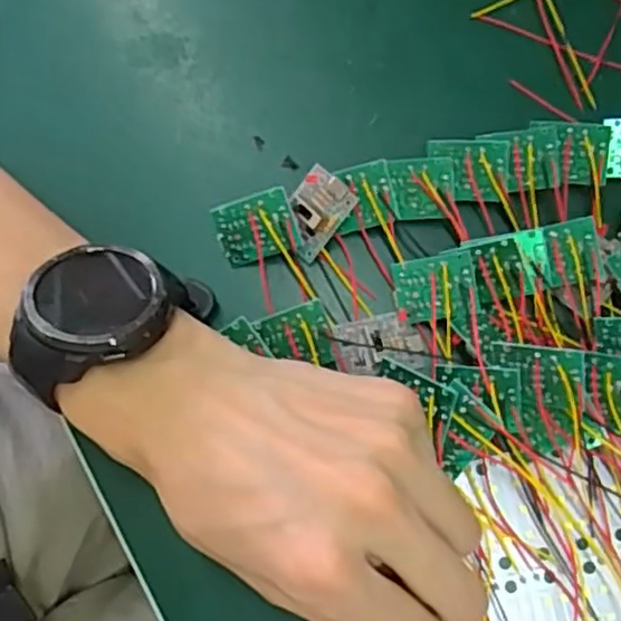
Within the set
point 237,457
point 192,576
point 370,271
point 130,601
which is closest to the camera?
point 237,457

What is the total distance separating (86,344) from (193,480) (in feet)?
0.185

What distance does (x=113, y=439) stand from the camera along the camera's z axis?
250 mm

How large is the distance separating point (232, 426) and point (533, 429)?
0.118 meters

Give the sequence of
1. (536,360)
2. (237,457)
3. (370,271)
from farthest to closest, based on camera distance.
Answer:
(370,271)
(536,360)
(237,457)

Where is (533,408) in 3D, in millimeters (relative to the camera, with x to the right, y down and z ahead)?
(88, 39, 270)

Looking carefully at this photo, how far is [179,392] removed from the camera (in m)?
0.249

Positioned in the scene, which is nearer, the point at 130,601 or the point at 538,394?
the point at 538,394

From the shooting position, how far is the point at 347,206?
0.987 ft

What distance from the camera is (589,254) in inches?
11.12

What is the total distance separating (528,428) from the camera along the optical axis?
0.892ft

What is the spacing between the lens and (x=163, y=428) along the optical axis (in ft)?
0.797

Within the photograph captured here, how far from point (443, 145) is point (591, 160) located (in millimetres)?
65

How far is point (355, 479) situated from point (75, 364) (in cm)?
10.1

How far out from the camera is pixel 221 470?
0.229 meters

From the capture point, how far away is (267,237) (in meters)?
0.306

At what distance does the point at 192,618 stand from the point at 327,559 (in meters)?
0.107

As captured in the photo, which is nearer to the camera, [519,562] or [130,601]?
[519,562]

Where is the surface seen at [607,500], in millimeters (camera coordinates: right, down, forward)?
(119, 76, 271)

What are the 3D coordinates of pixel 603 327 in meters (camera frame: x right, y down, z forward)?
(0.116, 0.007, 0.267)

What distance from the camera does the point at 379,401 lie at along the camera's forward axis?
0.781ft

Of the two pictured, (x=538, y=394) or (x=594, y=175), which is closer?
(x=538, y=394)

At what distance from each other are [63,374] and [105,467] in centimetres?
6.9
